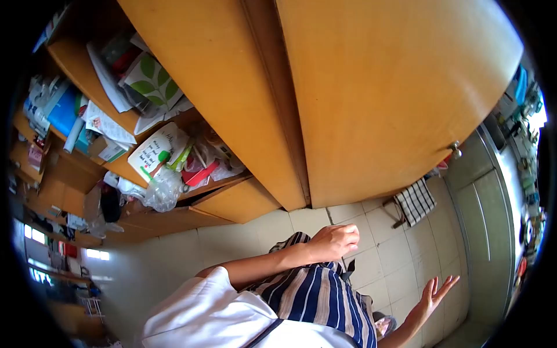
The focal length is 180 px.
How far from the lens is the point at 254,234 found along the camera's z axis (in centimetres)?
130.2

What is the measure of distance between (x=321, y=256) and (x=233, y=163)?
1.802 feet

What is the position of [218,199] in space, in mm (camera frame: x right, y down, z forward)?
(-305, 166, 865)

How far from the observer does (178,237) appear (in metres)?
1.48

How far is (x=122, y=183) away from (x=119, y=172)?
0.08m

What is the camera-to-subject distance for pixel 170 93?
0.41 metres

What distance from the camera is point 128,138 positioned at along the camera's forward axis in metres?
0.41

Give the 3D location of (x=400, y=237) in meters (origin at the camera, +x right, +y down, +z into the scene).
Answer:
(1.002, 0.581, 1.134)

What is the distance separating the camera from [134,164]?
68.1 centimetres

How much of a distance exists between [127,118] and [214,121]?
0.36 meters

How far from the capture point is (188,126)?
2.868ft

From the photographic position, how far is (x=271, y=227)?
1286 mm

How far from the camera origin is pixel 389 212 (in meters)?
1.25

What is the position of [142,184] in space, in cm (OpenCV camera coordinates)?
(-73.3, 9.0, 75.0)

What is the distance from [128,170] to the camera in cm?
65.2
